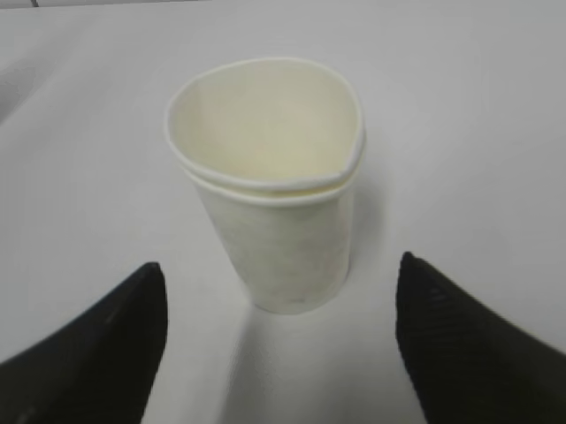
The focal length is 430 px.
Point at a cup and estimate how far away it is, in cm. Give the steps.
Pixel: (266, 134)
Endpoints: (233, 64), (345, 276)
Size in the image = sqrt((345 - 233)^2 + (276 - 64)^2) = 240 px
Actual size: about 10.1 cm
Distance = focal length * actual size / size in the image = 430 * 10.1 / 240 = 18.1 cm
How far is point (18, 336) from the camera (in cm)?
20.2
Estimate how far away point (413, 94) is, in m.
0.297
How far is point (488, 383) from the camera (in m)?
0.075
